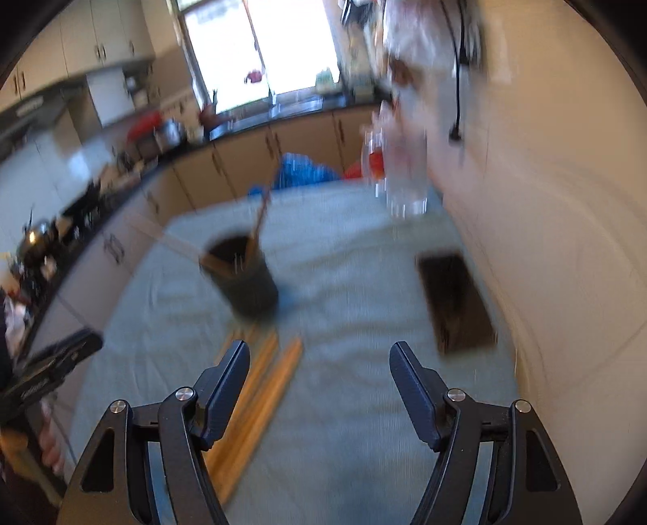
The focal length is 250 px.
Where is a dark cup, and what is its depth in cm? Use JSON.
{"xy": [250, 290], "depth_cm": 29.4}
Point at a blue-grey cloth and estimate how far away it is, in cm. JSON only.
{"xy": [340, 454], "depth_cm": 20.0}
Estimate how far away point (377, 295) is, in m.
0.33
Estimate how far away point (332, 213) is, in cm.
47.4
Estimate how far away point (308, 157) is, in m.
1.33
